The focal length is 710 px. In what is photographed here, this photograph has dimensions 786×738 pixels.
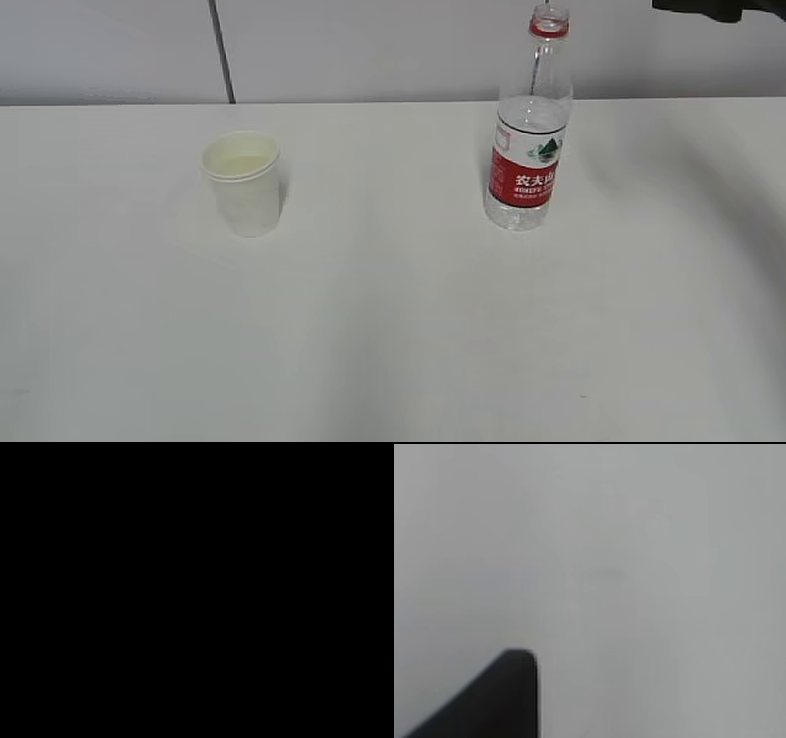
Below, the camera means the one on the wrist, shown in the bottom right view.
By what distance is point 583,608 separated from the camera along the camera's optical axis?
400 millimetres

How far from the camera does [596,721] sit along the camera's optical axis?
0.367m

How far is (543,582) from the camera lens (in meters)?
0.409

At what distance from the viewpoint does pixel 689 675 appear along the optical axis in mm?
377

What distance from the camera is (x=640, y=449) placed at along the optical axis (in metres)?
0.460

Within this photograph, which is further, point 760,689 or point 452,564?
point 452,564

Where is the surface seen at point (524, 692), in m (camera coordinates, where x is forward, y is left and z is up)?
(0.113, 0.009, -0.015)

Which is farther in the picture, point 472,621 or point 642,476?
point 642,476

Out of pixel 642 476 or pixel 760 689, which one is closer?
pixel 760 689

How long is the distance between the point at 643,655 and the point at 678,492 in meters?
0.114

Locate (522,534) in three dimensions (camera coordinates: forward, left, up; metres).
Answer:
(0.428, 0.040, 0.033)

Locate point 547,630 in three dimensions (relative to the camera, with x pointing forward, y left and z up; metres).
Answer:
(0.394, 0.022, -0.020)

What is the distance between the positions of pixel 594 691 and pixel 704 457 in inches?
6.83

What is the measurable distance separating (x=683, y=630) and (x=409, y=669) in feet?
0.464

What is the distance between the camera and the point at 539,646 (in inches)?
15.35

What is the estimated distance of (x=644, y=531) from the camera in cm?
42.5

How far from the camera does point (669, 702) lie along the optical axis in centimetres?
37.0

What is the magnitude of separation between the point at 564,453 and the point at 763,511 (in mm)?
134

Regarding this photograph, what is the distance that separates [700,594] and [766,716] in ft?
0.255

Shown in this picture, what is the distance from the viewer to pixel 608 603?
1.315 feet

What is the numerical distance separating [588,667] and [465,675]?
61 millimetres
